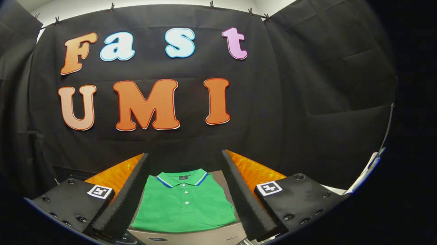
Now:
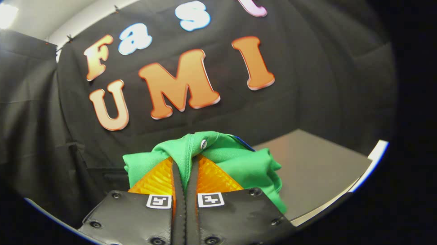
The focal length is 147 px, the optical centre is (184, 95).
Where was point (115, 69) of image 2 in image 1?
[91, 71]
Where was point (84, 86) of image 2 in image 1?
[55, 77]
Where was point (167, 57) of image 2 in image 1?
[143, 78]
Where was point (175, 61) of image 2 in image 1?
[150, 84]
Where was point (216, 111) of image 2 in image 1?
[172, 135]
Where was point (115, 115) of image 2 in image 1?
[81, 117]
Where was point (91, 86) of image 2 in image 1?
[62, 81]
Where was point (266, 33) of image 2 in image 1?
[237, 77]
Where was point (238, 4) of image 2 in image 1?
[225, 42]
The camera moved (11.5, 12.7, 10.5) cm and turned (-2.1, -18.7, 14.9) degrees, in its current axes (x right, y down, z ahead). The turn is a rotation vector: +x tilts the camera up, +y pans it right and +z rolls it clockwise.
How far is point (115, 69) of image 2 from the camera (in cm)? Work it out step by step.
Match in image 1: (91, 71)
Lens distortion: too large to triangulate
Depth by eye ≈ 92.9 cm
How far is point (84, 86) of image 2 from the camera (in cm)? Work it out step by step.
Match in image 1: (55, 77)
Lens distortion: too large to triangulate
Depth by eye ≈ 99.1 cm
